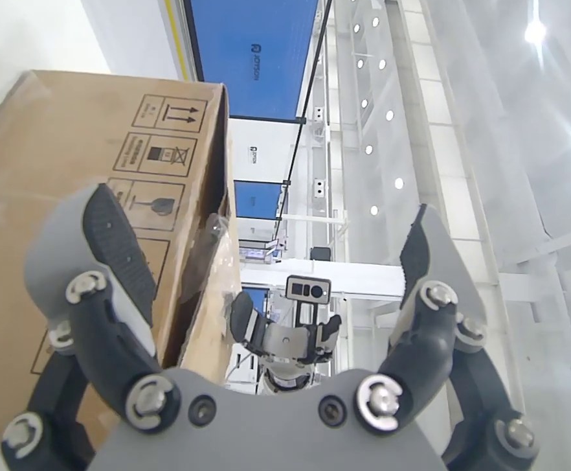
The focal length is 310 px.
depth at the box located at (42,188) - 0.17 m
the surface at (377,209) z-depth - 7.12 m
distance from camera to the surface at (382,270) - 5.85 m
